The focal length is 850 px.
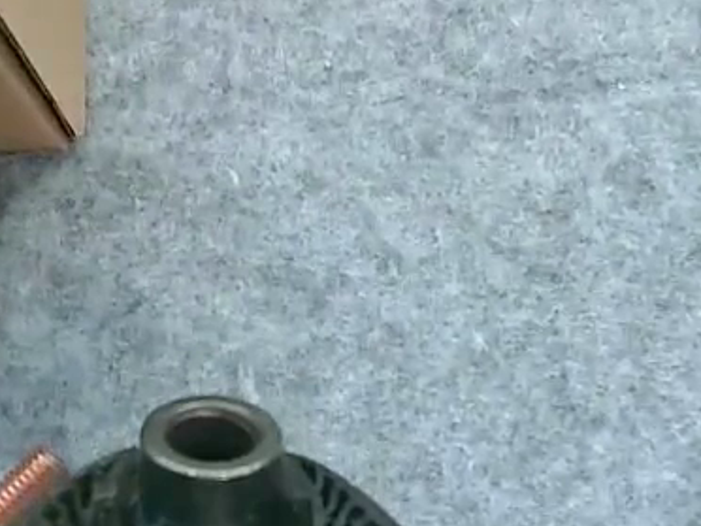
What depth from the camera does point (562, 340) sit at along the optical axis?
17.5cm

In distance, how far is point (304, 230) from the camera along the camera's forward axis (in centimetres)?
18.1

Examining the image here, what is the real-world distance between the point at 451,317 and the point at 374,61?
0.060 metres

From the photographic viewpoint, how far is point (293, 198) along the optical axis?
183 millimetres

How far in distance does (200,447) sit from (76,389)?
0.208 ft

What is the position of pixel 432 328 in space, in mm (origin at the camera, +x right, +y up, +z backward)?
(16, -13, -175)

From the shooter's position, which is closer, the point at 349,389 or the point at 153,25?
the point at 349,389

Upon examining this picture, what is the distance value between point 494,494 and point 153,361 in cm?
7.2

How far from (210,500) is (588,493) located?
0.090 meters

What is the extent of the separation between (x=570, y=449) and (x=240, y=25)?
0.378ft

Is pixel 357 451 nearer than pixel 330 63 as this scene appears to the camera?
Yes

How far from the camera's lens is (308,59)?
19.3cm

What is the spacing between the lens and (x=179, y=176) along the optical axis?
0.604ft

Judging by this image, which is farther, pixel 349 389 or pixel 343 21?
pixel 343 21

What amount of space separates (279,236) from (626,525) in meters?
0.088

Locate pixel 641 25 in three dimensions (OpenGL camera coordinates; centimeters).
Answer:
(6.3, 5.1, -19.6)

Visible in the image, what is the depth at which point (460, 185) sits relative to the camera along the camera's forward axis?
18.4cm

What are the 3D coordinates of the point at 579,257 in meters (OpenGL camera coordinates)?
(0.046, 0.001, -0.180)

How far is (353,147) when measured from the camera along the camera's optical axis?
187 mm

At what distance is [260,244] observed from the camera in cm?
18.0

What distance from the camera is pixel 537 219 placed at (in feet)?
0.598
